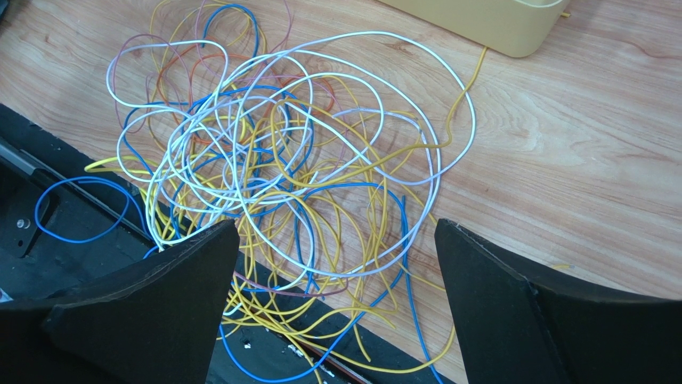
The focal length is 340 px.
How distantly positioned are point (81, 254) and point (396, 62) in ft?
1.089

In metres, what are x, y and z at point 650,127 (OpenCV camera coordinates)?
(0.198, -0.040, 0.214)

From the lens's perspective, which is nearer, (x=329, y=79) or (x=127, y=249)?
(x=329, y=79)

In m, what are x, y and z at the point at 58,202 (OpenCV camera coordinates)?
(-0.277, 0.012, 0.338)

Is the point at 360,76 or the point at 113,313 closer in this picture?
the point at 113,313

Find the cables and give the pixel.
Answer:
(296, 184)

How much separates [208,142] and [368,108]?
134 millimetres

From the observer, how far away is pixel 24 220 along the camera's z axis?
333 mm

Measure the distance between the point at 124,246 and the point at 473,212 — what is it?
0.300 meters

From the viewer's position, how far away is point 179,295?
0.096 metres

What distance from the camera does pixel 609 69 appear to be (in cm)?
22.5

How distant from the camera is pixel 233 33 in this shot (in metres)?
0.311

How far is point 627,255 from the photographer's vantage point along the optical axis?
0.685 feet

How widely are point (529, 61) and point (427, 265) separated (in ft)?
0.525

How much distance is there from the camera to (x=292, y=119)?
0.932 ft

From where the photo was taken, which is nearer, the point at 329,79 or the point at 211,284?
the point at 211,284

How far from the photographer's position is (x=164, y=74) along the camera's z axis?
0.327m

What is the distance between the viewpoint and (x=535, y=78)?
23.6 cm
